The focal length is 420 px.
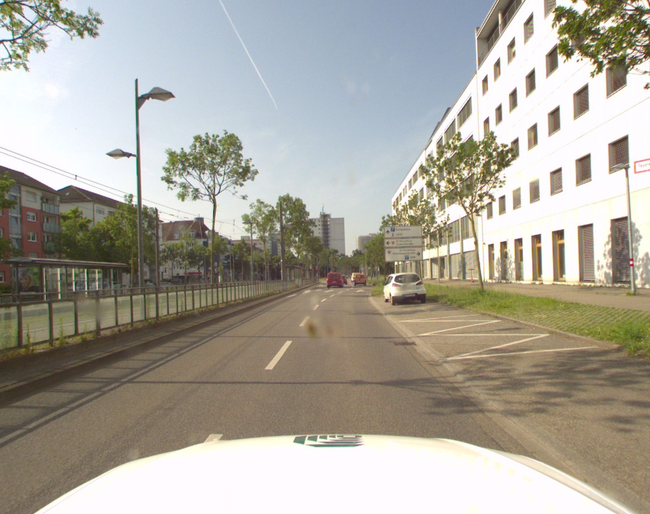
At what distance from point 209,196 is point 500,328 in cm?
1327

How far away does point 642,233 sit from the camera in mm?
17606

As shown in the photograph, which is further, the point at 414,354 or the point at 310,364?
the point at 414,354

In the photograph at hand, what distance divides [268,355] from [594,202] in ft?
65.2

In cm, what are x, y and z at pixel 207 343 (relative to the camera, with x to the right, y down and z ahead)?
(-270, 197, 952)

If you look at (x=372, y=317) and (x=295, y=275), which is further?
(x=295, y=275)

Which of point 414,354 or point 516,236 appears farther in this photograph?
point 516,236

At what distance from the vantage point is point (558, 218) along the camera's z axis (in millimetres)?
24250

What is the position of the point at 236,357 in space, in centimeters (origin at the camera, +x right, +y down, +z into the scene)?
(-171, 191, 794)

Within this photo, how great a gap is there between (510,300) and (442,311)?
248 centimetres

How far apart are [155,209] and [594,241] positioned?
3491 cm

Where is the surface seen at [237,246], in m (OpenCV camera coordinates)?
(-15.04, -1.60, 71.87)

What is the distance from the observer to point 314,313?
16831 mm

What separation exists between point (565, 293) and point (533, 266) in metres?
11.3

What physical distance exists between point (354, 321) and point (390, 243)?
668 inches

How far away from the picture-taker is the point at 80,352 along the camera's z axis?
7.57 m

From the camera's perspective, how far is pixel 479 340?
9076 mm

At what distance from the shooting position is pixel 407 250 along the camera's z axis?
30263 millimetres

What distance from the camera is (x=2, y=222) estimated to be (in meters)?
50.0

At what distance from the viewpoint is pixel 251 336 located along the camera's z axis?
10.6 m

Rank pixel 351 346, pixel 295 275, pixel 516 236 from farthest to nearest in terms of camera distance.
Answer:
pixel 295 275 → pixel 516 236 → pixel 351 346

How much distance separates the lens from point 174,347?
9053mm

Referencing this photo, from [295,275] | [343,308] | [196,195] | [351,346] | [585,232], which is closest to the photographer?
[351,346]
